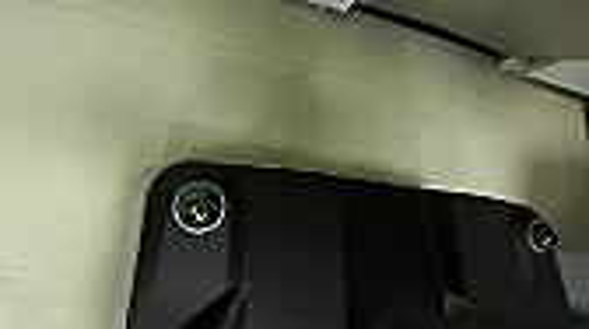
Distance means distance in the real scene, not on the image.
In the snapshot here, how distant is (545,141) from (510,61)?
0.334 meters

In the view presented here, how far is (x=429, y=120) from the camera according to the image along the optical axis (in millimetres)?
892

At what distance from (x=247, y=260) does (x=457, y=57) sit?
95.5 centimetres

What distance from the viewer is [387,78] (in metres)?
0.857

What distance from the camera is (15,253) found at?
0.499m

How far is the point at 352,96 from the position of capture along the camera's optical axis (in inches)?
31.52

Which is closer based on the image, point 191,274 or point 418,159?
point 191,274

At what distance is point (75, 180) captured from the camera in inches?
21.46

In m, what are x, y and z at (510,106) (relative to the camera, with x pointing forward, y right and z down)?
(1.045, 0.710, -0.191)

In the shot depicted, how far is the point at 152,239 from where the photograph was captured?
30.9 centimetres

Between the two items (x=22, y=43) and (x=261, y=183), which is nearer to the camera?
(x=261, y=183)

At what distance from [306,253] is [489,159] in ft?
2.748

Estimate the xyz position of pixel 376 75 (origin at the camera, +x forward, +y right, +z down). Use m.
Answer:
(0.845, 0.219, -0.238)

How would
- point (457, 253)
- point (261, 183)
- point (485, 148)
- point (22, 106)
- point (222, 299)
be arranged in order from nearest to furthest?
1. point (222, 299)
2. point (261, 183)
3. point (457, 253)
4. point (22, 106)
5. point (485, 148)

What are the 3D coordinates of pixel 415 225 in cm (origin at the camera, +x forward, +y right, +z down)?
(48.5, 18.5, 9.4)

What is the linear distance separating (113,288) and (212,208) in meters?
0.342

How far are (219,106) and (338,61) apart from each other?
0.335 metres

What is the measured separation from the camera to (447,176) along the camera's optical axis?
34.58 inches

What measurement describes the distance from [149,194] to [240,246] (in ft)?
0.351

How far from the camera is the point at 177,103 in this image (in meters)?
0.631

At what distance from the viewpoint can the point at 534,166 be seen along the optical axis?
3.410ft

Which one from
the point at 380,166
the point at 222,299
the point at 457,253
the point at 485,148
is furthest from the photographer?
the point at 485,148

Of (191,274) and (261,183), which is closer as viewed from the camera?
(191,274)
